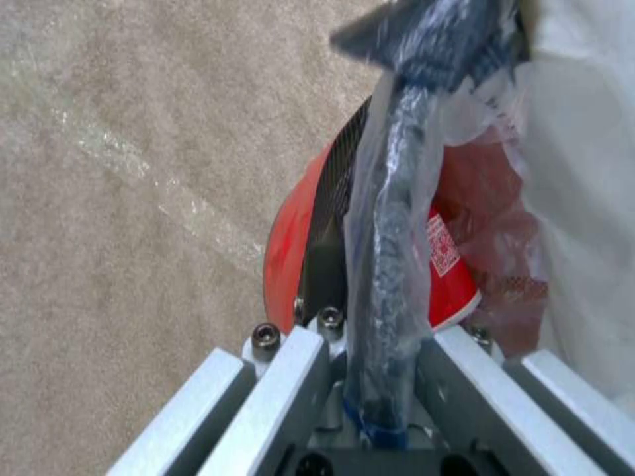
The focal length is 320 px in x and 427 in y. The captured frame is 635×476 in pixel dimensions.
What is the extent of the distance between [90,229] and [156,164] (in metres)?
0.101

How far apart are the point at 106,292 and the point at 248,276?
16.5 cm

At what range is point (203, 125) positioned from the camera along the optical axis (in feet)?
1.581

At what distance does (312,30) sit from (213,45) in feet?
0.646

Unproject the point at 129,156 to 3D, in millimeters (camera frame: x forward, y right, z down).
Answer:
(429, -247, -80)

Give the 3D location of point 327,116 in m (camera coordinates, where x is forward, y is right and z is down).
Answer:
(0.573, 0.020, -0.159)

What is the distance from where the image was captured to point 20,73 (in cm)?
41.2

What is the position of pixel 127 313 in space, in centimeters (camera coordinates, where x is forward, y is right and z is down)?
(37.4, -21.8, 6.6)

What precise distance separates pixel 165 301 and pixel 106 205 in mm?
118

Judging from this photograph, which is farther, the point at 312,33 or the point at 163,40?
the point at 312,33

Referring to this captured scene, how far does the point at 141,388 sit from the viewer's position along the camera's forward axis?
0.357 meters

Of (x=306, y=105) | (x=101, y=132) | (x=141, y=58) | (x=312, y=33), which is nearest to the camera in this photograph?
(x=101, y=132)

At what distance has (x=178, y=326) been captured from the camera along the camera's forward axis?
0.389m

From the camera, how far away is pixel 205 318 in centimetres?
40.2

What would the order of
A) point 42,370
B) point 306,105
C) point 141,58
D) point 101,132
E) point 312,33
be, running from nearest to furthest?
point 42,370
point 101,132
point 141,58
point 306,105
point 312,33

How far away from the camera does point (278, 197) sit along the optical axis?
490 mm

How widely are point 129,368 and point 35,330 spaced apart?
0.097m

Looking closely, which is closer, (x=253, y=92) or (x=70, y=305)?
(x=70, y=305)

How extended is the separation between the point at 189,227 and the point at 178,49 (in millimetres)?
230

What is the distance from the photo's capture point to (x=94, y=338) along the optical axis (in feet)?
1.165

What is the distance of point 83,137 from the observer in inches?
16.36

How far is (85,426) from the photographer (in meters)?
0.330

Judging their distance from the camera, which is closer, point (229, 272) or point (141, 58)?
point (229, 272)
